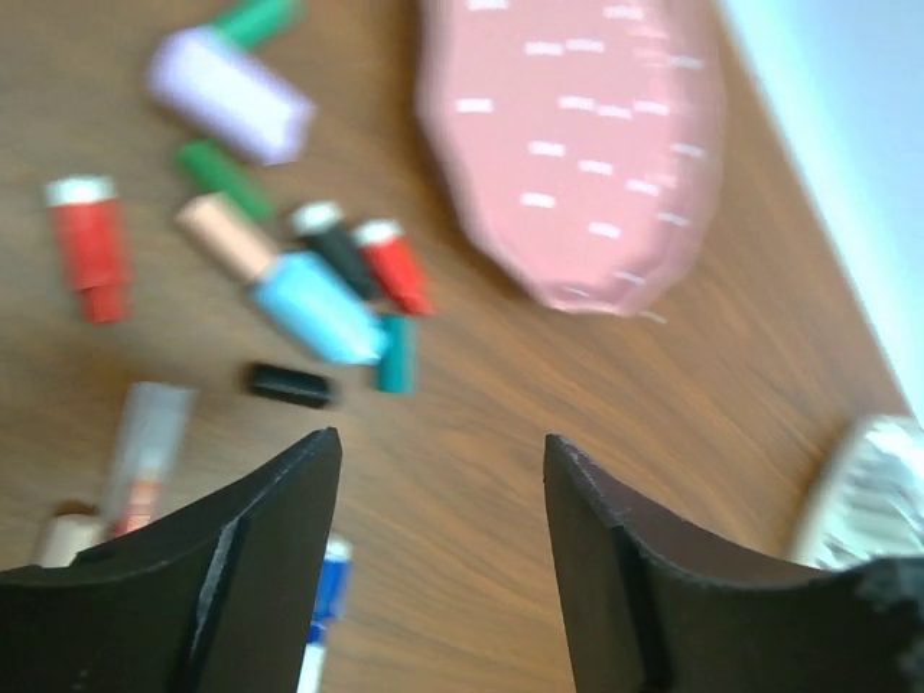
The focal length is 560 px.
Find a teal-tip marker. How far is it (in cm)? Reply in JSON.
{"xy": [396, 378], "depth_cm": 22.1}
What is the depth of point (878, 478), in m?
0.494
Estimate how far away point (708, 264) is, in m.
0.375
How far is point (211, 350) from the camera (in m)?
0.187
